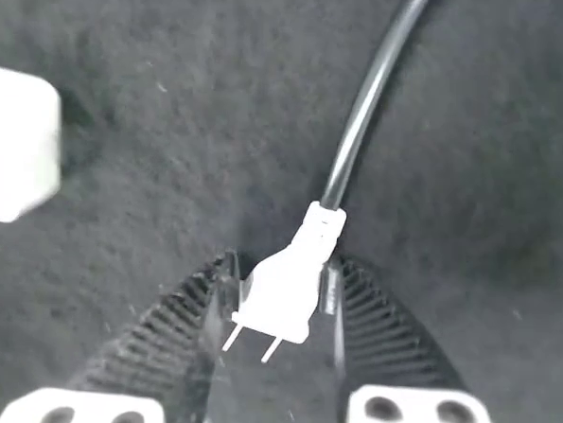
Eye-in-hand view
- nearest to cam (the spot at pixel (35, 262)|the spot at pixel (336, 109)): The spot at pixel (336, 109)
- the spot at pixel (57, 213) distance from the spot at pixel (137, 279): 0.028 m
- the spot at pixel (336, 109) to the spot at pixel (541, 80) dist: 0.046 m
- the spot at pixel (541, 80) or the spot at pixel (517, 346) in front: The spot at pixel (541, 80)
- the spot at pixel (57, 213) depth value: 0.116 m
